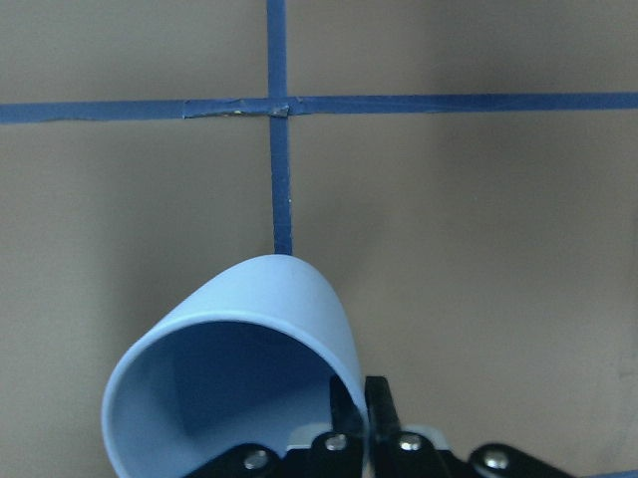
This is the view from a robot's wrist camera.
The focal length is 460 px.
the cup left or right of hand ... Left.
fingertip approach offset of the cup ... 62 mm.
